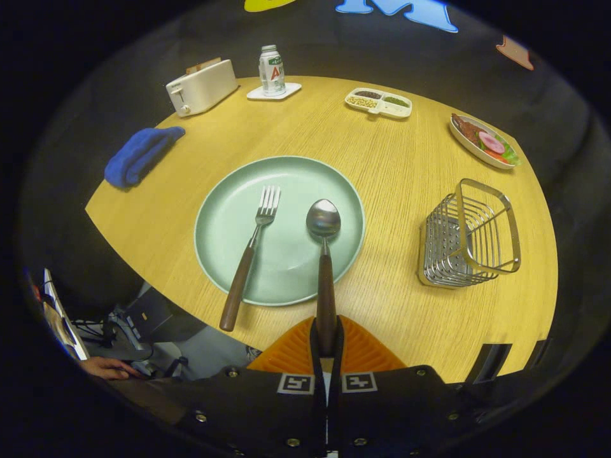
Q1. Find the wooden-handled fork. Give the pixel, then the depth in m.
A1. column 251, row 254, 0.221m

